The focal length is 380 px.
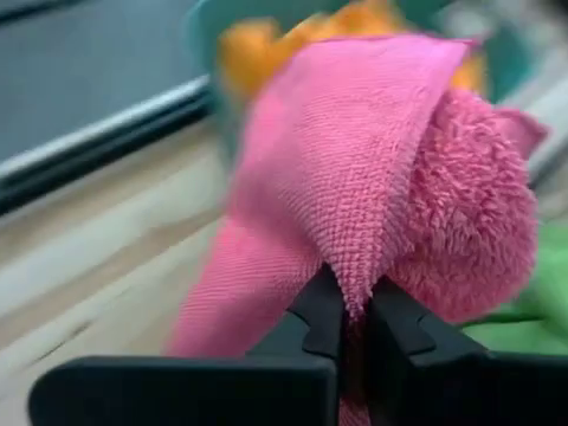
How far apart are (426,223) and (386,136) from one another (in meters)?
0.025

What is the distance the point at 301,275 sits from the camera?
0.102 metres

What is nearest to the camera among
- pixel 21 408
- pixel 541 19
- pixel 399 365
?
pixel 399 365

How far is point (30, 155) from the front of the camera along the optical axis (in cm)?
32.8

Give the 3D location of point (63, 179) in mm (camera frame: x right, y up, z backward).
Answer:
(-180, 28, -328)

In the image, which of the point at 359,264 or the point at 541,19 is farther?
the point at 541,19

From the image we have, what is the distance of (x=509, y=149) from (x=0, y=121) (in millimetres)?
395

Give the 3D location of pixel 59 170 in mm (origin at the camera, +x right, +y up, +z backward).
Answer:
(-182, 34, -325)

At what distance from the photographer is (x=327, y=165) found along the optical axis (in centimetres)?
10.0

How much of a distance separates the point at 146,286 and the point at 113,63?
22.9 centimetres

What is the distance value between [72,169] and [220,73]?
15.1cm

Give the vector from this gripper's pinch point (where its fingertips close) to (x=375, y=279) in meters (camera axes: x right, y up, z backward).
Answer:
(0.002, 0.005, 0.024)

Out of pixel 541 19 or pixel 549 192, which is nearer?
pixel 549 192

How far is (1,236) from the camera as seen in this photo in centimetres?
30.5

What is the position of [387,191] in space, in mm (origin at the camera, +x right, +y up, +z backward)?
(24, 5, -87)

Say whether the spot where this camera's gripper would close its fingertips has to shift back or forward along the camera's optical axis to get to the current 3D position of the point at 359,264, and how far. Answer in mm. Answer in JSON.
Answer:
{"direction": "back", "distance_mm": 26}

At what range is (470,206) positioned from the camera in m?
0.099

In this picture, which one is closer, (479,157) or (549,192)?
(479,157)

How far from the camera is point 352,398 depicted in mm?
85

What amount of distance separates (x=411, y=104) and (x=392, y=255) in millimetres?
40

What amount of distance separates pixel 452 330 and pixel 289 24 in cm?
32.6

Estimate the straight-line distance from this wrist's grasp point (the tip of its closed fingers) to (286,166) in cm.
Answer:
3.8

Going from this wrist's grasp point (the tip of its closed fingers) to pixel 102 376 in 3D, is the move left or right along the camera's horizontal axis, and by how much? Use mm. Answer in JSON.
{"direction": "left", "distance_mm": 35}

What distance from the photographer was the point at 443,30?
1.284 ft

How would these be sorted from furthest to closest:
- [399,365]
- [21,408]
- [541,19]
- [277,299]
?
1. [541,19]
2. [21,408]
3. [277,299]
4. [399,365]

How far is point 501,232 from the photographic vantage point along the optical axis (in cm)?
10.2

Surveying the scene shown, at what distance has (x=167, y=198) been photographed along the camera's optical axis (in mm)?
335
